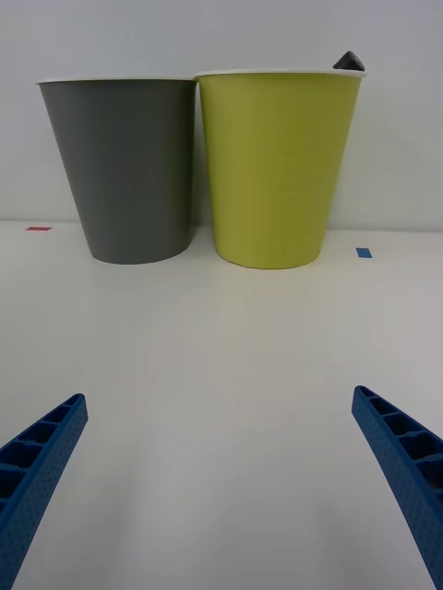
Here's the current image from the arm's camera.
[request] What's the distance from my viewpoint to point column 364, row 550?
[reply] Judging by eye, point column 364, row 550 is 18.7 cm from the camera.
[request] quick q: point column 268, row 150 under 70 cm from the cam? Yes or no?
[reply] yes
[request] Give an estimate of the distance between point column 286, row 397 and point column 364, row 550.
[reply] Measured point to point, point column 286, row 397 and point column 364, row 550 are 11.3 cm apart.
